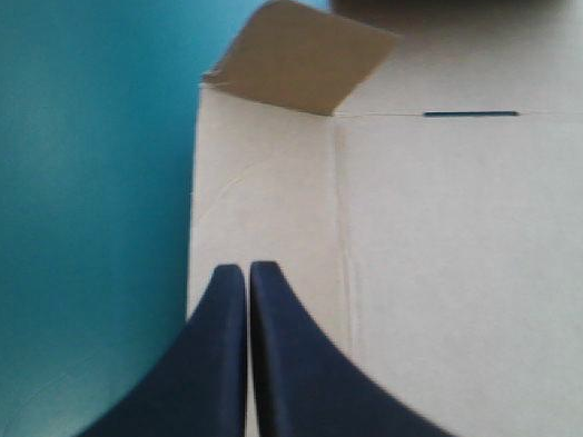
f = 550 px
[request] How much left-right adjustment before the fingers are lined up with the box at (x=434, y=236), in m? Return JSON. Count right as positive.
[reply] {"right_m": 0.119}
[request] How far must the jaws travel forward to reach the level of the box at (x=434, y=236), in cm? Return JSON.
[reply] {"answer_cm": 19.8}
